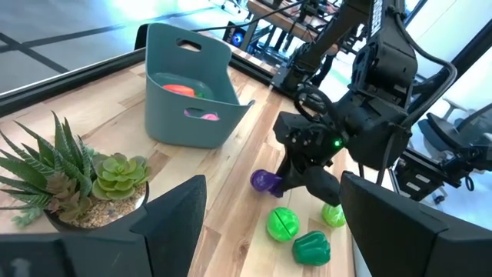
The green toy located at (282,223) is located 28.0 centimeters from the end effector's fingertips.
